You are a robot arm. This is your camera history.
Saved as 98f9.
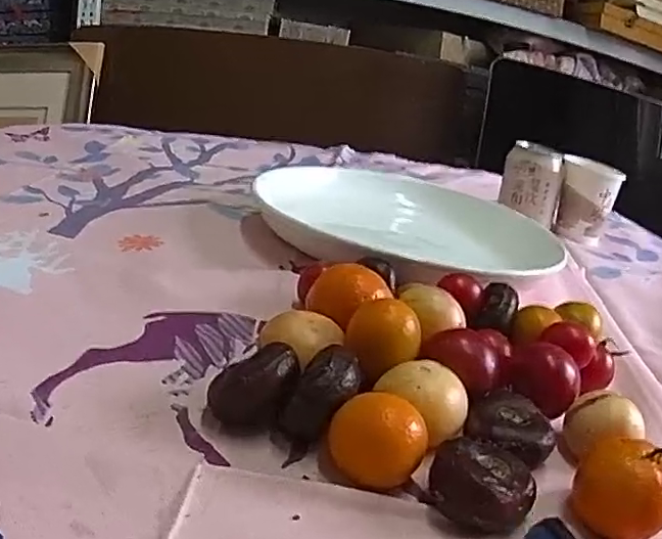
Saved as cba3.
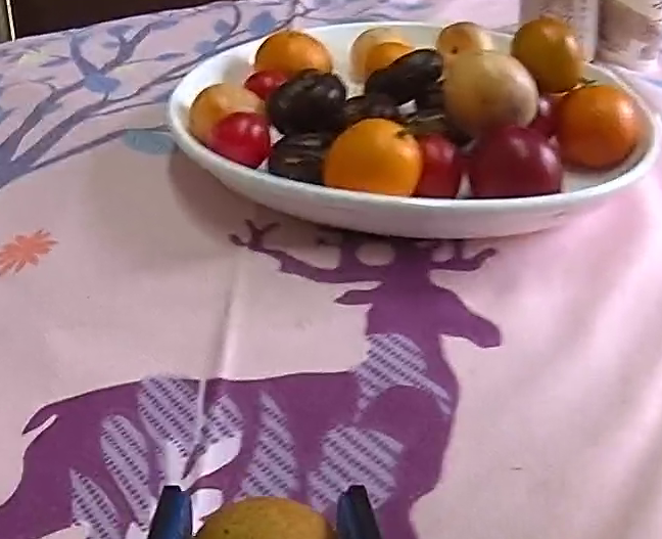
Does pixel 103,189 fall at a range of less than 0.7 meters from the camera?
yes
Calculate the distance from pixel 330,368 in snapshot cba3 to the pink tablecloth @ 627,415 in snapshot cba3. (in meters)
0.10
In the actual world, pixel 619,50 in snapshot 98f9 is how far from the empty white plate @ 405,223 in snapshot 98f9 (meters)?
1.18
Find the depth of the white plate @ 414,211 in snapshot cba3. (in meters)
0.22
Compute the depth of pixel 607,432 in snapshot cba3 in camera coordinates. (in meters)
0.18
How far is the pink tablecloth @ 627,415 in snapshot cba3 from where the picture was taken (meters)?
0.19
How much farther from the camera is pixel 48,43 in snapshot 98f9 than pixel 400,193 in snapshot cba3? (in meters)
1.13
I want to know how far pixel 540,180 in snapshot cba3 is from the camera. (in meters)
0.24
